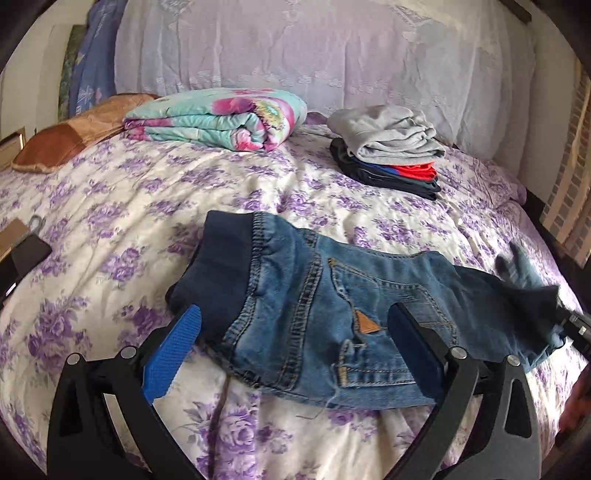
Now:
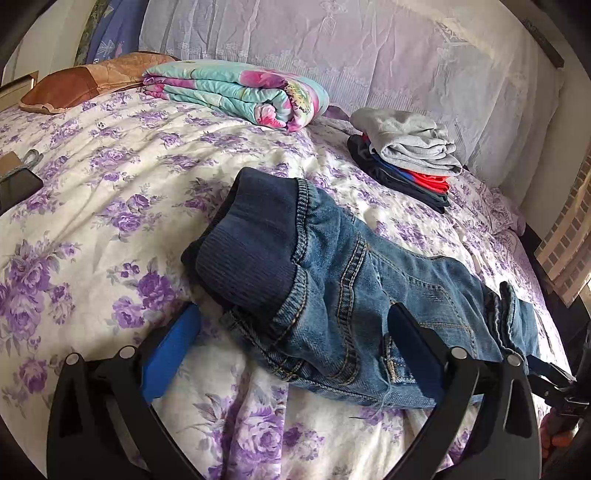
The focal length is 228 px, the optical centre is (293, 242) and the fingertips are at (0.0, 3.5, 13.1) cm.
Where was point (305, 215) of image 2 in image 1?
[260, 247]
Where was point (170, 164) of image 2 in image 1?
[155, 212]
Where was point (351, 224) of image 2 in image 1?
[307, 246]
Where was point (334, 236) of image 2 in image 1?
[287, 262]
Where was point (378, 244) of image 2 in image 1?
[346, 255]
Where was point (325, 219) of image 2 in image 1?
[278, 248]
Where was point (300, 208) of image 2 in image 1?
[255, 242]
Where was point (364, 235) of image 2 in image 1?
[330, 250]
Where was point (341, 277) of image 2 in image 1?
[299, 297]
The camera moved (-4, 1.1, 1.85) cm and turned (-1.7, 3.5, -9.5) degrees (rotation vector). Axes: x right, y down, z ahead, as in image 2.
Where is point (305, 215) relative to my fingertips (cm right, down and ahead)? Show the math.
In image 1: (260, 247)
Lens distortion: small
Corrected for the turn = (260, 247) rotated by (1.7, -3.5, 9.5) degrees = (246, 234)
Shift in x = 246 - 305 = -59 px
Pixels from centre = 246 - 293 = -47 px
Depth = (focal length × move right - pixels from centre × move ahead) / shift = (228 × (-4) - (-47) × 1.85) / (-59) = (-912 - (-86.95)) / (-59) = -825.05 / (-59) = 14.0 cm
Right of the camera = (x - centre x) × depth / focal length = (305 - 293) × 14.0 / 228 = 0.7 cm
Down from the camera = (y - centre y) × depth / focal length = (215 - 242) × 14.0 / 228 = -1.7 cm
From the fingertips = (right, down, depth) - fingertips = (0.7, -1.7, 14.0) - (0.0, 3.5, 13.1) = (0.7, -5.2, 0.9) cm
Between the fingers? no
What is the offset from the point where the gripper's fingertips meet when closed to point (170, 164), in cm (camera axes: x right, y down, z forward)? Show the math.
In image 1: (155, 212)
Lens distortion: too large to triangulate
Depth by eye ≈ 19.5 cm
Right of the camera ≈ -12.4 cm
Down from the camera ≈ -7.8 cm
From the fingertips = (right, down, depth) - fingertips = (-12.4, -7.8, 19.5) - (0.0, 3.5, 13.1) = (-12.4, -11.3, 6.4) cm
Between the fingers? no
